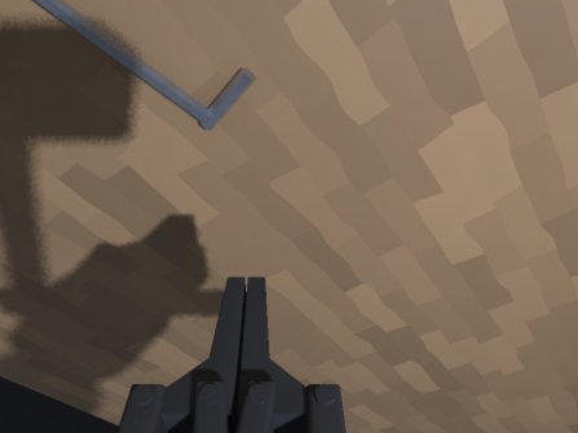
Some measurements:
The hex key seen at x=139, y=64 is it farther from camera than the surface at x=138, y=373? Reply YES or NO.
NO
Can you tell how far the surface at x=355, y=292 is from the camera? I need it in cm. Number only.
26.5
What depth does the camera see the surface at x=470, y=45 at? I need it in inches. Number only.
6.5
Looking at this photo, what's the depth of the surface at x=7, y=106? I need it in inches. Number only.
7.2
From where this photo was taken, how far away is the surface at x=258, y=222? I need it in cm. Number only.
22.7
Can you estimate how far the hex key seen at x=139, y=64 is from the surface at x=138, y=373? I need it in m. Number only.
0.262
